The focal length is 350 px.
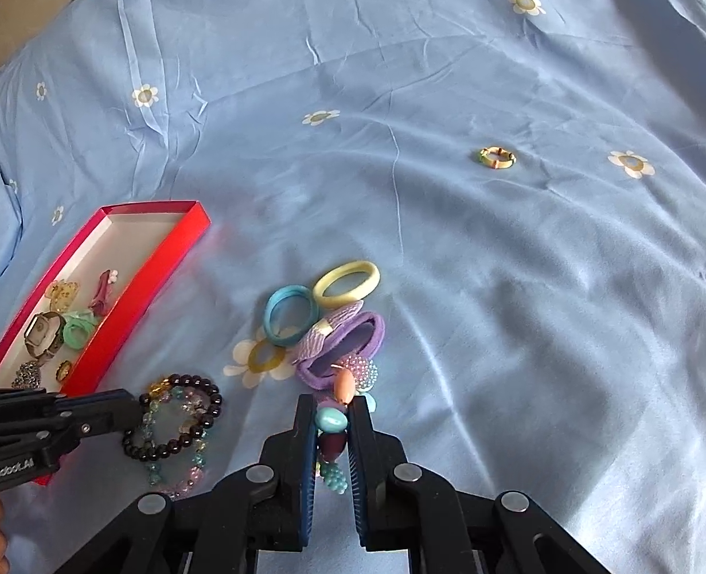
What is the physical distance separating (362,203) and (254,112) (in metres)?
0.295

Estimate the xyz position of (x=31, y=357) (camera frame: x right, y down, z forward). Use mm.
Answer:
(-348, 69, 258)

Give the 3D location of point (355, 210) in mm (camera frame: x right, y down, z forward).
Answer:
(2, -56, 252)

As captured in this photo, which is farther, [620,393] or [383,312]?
[383,312]

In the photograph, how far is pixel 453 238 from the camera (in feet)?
0.682

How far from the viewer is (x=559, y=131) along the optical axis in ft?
0.891

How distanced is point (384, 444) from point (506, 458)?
0.207 ft

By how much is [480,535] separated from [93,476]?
21.4cm

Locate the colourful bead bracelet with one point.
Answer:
(332, 421)

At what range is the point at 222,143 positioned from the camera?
0.421m

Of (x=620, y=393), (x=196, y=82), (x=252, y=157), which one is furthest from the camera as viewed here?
(x=196, y=82)

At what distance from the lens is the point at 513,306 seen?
16.7cm

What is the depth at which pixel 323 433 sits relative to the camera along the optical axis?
0.103 meters

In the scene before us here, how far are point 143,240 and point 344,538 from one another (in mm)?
343

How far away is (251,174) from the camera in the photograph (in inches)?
12.61

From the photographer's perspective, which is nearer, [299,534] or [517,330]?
[299,534]

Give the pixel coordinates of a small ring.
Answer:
[497,157]

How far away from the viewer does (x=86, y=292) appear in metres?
0.300

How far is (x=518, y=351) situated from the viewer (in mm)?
150
